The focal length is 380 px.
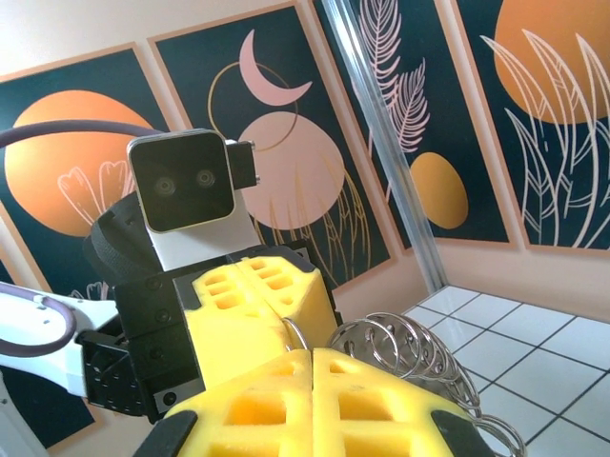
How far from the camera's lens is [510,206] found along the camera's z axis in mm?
672

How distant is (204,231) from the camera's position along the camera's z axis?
17.9 cm

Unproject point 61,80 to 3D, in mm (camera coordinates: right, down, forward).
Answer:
(-427, -267, 654)

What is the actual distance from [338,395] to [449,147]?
753mm

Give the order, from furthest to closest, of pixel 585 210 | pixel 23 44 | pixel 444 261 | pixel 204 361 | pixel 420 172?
pixel 444 261 → pixel 420 172 → pixel 23 44 → pixel 585 210 → pixel 204 361

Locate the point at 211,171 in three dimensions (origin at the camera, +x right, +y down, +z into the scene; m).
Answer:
(-0.043, -0.028, 0.173)

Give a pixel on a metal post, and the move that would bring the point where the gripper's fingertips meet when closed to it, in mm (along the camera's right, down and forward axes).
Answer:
(381, 143), offset (177, -242, 781)

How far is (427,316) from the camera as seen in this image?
0.804 metres

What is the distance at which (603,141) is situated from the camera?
0.497m

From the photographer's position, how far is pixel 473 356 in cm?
62.5

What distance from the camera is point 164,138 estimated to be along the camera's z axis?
0.160 m

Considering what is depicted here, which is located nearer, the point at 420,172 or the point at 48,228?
the point at 48,228

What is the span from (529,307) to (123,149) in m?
0.805

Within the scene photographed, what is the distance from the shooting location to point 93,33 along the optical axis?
669 mm

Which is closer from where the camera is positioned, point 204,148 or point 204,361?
point 204,361

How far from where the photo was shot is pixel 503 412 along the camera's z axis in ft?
1.629

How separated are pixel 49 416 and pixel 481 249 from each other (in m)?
0.887

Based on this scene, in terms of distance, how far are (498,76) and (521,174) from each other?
16.5 centimetres
